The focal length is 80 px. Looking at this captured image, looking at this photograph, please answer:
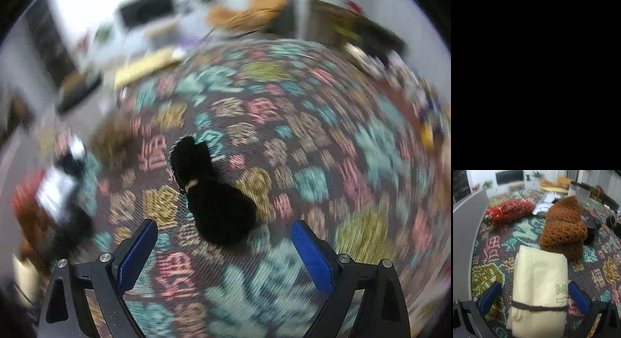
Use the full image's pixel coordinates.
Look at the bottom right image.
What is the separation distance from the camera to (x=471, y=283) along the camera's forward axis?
107 millimetres

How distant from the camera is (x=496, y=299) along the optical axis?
0.329 ft

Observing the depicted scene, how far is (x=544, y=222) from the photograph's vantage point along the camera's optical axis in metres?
0.199

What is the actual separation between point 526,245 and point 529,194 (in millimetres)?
365

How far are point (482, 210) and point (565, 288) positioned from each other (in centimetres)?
32.6

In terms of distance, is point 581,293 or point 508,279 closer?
point 581,293

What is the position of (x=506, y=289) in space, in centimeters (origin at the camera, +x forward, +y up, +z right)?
(11.0, -5.6, -4.9)

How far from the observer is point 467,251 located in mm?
119

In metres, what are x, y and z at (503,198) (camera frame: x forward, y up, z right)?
(0.317, 0.293, -0.172)

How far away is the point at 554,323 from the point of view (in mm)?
64

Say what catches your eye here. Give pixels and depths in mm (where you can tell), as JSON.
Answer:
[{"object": "cream folded cloth", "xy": [539, 286], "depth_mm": 87}, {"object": "clear container", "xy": [580, 192]}, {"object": "white plastic bag", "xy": [544, 207], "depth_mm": 199}, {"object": "patterned tablecloth", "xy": [604, 268]}]

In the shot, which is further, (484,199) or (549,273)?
(484,199)

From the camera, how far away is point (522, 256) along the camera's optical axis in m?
0.097

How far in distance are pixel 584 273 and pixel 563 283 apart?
61 mm

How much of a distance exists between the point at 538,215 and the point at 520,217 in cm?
5.3

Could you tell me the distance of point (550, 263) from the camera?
0.104 metres

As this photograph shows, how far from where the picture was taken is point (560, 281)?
0.308ft

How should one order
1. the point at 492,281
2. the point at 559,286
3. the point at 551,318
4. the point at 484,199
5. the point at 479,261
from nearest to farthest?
the point at 551,318 < the point at 559,286 < the point at 492,281 < the point at 479,261 < the point at 484,199
